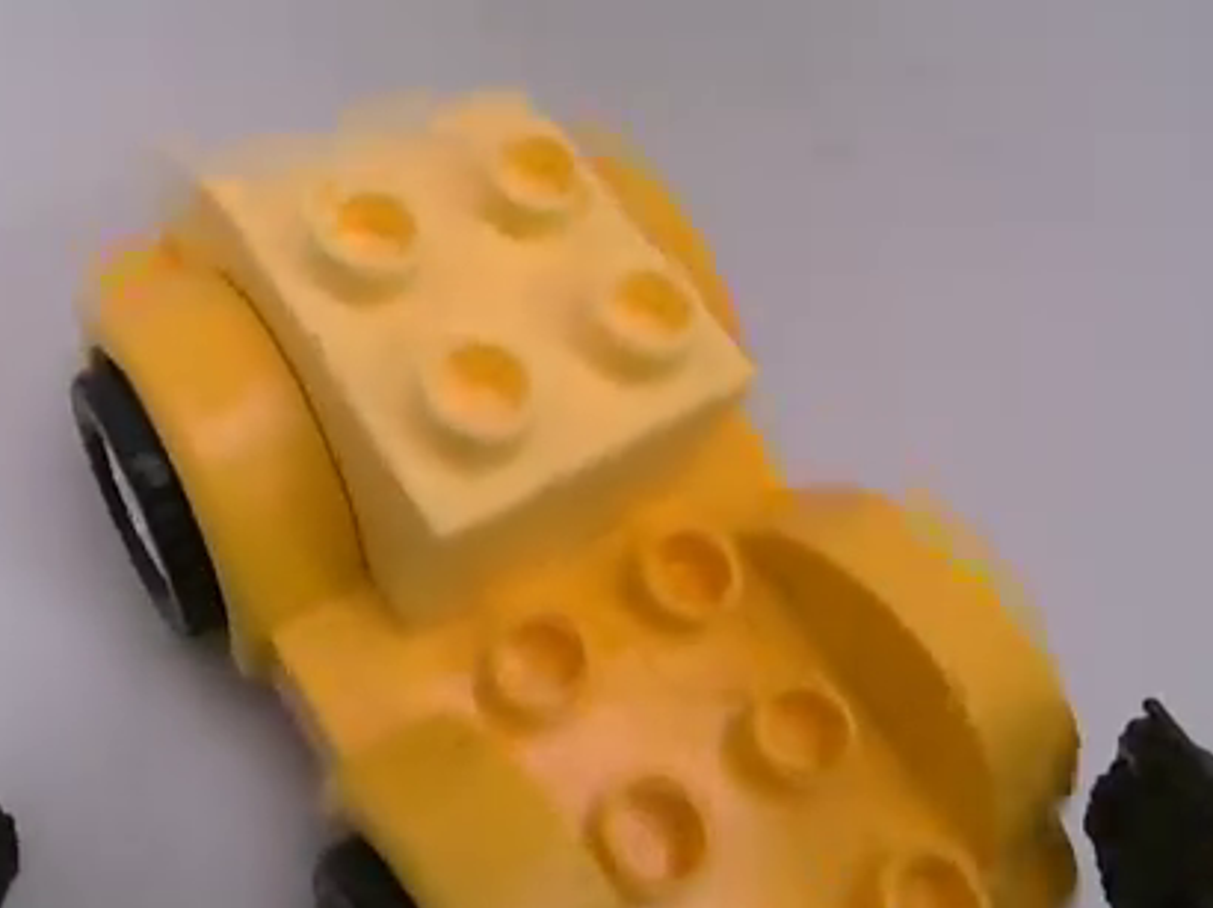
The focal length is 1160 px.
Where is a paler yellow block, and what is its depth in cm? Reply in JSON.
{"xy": [465, 356], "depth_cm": 9.1}
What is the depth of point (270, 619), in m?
0.096
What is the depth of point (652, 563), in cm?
10.1
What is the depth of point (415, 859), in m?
0.079
